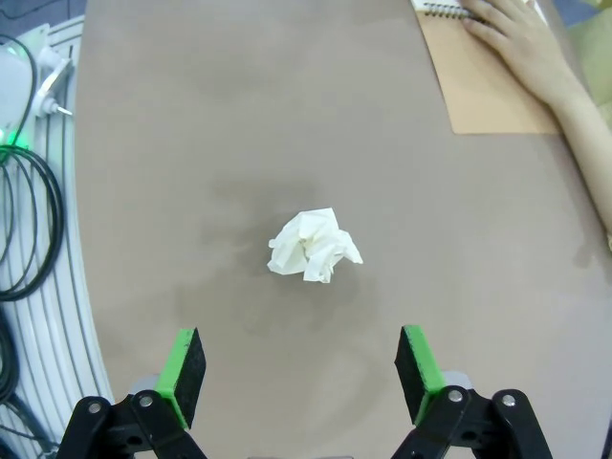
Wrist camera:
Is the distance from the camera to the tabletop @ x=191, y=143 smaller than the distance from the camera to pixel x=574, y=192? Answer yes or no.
yes
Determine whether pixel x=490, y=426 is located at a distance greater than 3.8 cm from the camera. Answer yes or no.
yes
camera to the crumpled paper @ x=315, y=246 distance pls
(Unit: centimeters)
approx. 24.5 cm
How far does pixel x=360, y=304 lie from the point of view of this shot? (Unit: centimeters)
approx. 27.2 cm
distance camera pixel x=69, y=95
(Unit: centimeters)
approx. 37.8 cm
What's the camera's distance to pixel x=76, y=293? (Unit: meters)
approx. 0.374 m
